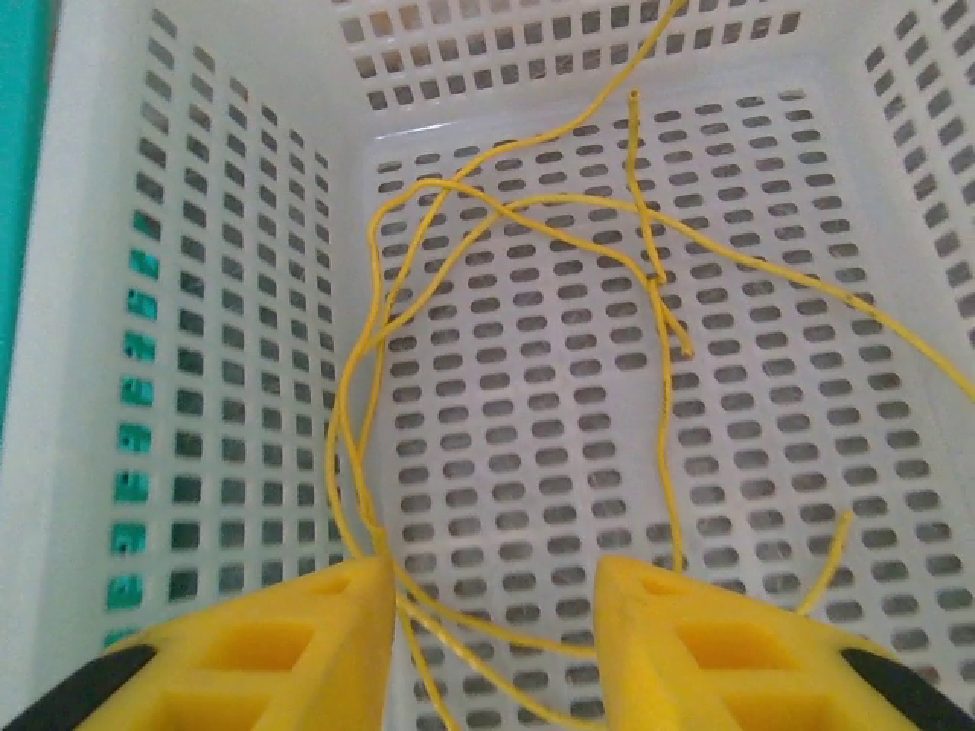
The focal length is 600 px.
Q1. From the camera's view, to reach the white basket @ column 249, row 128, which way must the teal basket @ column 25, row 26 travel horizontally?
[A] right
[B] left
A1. A

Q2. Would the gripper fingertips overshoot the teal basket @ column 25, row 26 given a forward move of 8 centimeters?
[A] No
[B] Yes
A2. A

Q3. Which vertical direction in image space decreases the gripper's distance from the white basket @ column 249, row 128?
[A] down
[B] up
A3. B

